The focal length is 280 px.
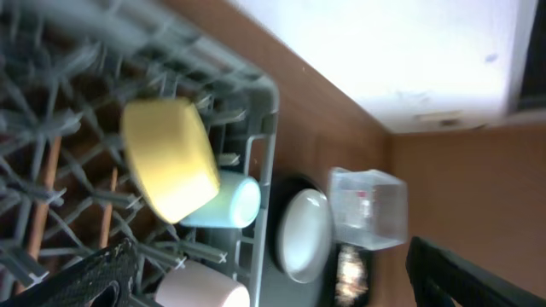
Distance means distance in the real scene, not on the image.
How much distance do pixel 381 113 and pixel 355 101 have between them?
158mm

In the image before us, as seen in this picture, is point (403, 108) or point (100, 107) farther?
point (403, 108)

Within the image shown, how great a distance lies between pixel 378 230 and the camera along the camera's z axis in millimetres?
903

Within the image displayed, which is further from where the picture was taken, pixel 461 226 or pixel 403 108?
pixel 461 226

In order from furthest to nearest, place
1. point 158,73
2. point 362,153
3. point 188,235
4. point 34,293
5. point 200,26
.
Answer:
point 362,153, point 200,26, point 188,235, point 158,73, point 34,293

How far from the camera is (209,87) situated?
1.198ft

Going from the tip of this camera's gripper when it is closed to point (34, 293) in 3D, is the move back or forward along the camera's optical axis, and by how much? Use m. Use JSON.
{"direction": "back", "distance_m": 0.035}

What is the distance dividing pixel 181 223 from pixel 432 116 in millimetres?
892

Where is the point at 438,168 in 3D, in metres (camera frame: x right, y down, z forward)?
(0.625, 0.056, 1.046)

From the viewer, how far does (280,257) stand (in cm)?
49.8

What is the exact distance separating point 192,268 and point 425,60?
59.6 cm

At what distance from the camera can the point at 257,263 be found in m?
0.328

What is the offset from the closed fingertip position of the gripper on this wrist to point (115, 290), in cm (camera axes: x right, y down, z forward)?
(-4.7, 0.8, -1.2)

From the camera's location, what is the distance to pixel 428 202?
104.4 cm

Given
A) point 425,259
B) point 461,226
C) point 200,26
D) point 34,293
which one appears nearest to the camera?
point 34,293

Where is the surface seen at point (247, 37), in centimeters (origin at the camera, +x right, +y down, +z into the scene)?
(-4.5, -20.0, 47.7)

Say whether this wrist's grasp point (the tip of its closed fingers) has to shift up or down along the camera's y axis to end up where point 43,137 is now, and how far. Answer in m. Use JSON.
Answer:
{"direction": "up", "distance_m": 0.048}

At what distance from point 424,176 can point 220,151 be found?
37.48 inches

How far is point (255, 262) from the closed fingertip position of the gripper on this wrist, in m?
0.254

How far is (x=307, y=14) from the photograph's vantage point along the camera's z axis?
1.539 ft

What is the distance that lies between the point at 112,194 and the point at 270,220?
0.949ft

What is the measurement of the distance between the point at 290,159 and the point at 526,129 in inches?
33.76

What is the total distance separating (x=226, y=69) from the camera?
0.322 meters

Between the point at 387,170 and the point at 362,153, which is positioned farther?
the point at 387,170

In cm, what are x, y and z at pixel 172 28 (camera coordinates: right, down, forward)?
(-9.3, -11.6, 25.5)

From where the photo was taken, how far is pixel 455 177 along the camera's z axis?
998mm

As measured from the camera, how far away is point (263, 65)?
1.668 ft
